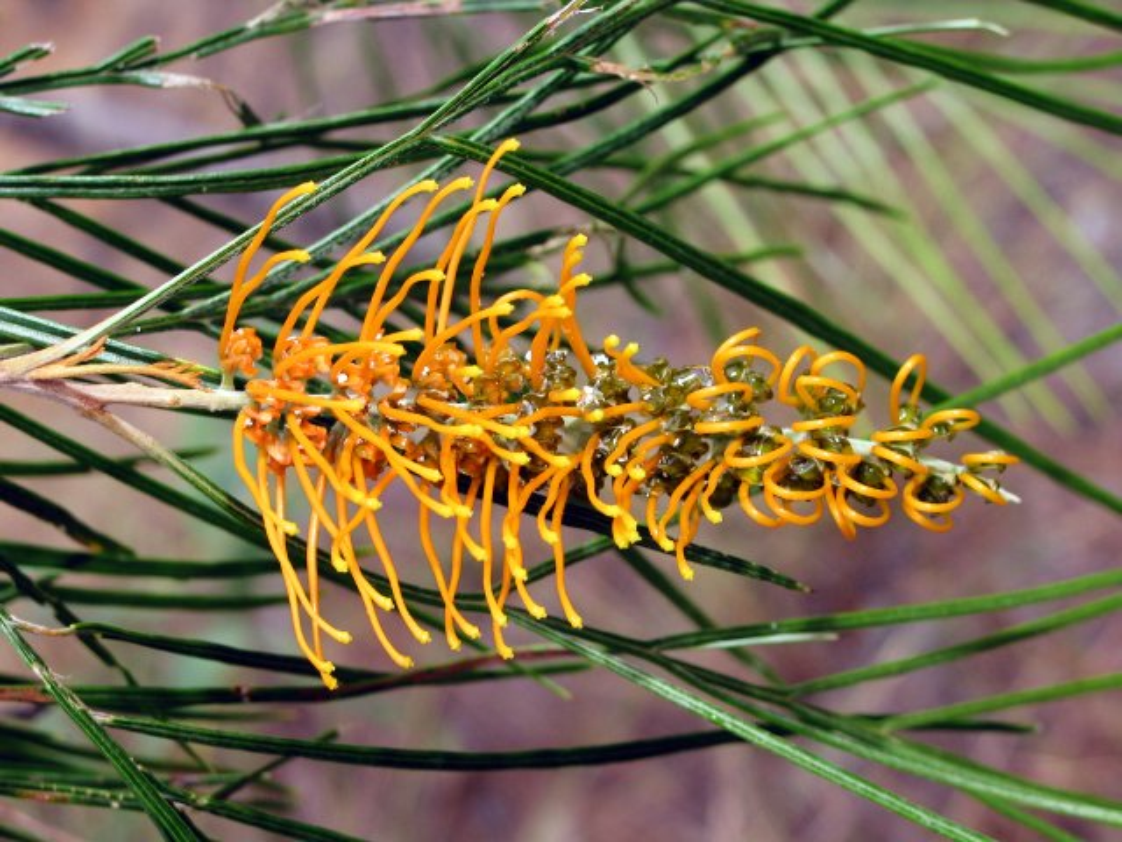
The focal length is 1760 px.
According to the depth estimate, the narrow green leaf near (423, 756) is 0.262 m from the camera.
